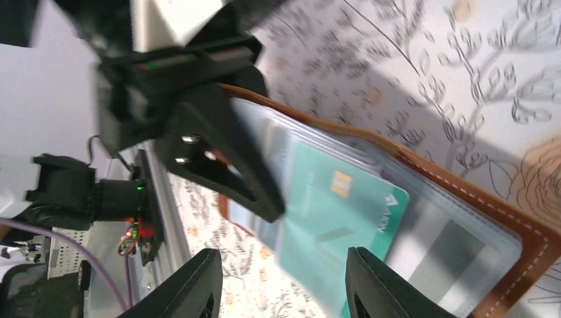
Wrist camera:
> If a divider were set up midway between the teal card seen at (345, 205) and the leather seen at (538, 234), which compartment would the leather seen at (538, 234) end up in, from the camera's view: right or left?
right
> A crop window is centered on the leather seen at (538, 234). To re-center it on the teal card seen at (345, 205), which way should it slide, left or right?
left
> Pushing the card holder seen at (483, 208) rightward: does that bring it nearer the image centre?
no
